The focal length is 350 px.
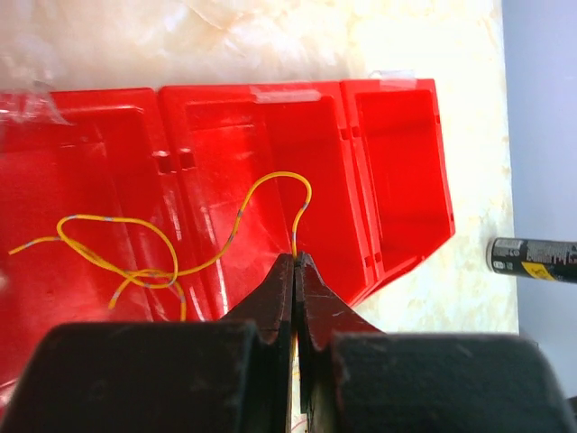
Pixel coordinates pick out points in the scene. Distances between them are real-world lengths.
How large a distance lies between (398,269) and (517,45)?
21.79 inches

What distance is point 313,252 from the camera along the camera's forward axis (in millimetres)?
277

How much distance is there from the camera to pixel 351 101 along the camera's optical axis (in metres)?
0.232

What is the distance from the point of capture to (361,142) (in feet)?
0.783

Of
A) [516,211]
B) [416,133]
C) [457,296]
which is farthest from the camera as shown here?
[516,211]

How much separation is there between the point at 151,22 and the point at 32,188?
0.129 m

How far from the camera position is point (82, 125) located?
14.7 cm

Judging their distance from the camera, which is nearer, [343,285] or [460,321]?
[343,285]

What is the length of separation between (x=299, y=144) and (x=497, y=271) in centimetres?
43.3

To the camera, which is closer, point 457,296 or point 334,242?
point 334,242

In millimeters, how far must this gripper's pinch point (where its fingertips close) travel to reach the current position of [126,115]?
97

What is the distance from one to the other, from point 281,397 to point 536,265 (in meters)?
0.542

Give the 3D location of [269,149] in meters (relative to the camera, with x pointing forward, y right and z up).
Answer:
(0.284, -0.019, 0.055)

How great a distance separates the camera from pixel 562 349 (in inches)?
24.91

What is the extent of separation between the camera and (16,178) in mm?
185

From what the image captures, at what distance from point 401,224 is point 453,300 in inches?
7.83

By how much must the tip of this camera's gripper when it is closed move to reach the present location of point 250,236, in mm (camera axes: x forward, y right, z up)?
(126, -34, 4)

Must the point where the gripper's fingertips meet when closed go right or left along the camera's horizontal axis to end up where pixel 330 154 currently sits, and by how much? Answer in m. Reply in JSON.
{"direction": "right", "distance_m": 0.024}

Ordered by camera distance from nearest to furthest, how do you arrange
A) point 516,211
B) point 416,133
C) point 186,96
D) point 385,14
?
point 186,96 < point 416,133 < point 385,14 < point 516,211

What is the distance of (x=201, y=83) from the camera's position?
25.2 centimetres

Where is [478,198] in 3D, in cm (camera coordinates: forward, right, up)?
(52.1, 27.6, 2.7)

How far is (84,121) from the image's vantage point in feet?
0.467

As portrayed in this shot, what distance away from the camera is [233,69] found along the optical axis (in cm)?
26.8

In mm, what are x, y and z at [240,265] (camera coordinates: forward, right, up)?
(271, -41, -37)

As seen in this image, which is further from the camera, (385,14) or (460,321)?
(460,321)

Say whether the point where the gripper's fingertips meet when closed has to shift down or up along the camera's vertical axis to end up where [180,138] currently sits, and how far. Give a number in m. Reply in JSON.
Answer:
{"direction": "up", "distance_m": 0.056}

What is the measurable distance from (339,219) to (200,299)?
0.116 m
